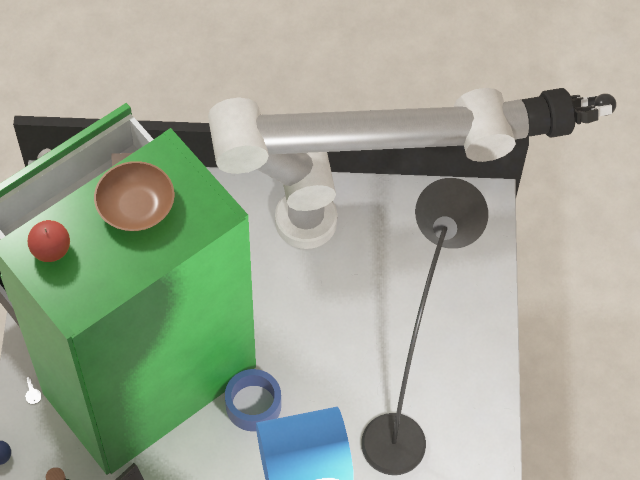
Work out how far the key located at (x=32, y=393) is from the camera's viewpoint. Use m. 2.90
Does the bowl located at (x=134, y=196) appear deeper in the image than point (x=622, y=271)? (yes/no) No
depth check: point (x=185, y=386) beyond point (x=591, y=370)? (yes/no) No
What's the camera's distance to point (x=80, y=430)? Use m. 2.78
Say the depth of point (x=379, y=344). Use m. 2.96
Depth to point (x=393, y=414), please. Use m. 2.88
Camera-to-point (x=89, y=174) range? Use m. 2.60
